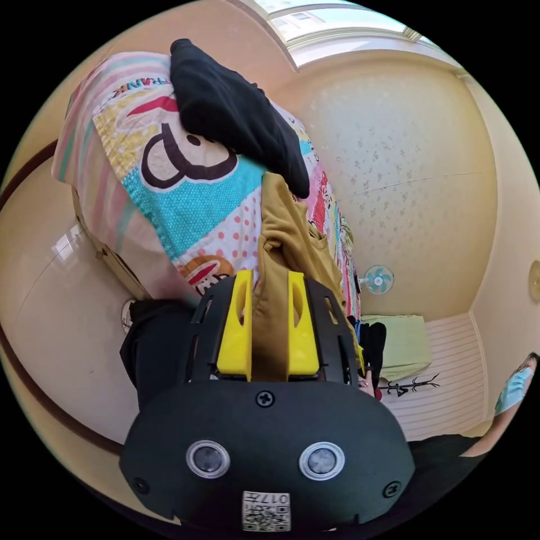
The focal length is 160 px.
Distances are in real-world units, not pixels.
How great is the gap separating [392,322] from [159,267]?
3085mm

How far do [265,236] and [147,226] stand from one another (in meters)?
0.171

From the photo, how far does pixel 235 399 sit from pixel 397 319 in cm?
312.7

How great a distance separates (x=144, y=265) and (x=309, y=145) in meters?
1.618

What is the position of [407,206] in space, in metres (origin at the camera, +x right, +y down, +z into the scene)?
(1.559, -0.775, 1.313)

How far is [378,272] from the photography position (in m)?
1.731

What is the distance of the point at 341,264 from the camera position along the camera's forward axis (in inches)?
43.13

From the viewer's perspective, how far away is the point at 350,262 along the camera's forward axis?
1.725m

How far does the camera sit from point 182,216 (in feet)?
0.545

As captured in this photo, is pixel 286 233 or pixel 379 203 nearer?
pixel 286 233

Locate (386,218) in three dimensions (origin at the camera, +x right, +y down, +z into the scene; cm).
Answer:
(135.8, -65.7, 150.8)

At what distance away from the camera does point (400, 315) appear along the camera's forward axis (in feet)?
7.187

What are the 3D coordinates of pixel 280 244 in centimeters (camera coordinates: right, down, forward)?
(1.7, -5.0, 26.7)

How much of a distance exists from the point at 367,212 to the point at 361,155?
0.649 m

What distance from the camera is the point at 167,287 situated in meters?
0.239

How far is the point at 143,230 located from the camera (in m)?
0.166

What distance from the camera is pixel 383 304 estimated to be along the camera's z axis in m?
2.233

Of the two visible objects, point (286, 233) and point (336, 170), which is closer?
point (286, 233)

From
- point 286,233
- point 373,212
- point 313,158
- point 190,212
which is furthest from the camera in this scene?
point 373,212

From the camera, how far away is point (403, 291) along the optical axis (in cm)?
195.9

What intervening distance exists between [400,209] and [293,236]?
1.936 m

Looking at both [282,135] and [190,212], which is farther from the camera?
[282,135]

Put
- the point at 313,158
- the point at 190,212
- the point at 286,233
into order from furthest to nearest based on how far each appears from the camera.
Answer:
the point at 313,158 → the point at 286,233 → the point at 190,212
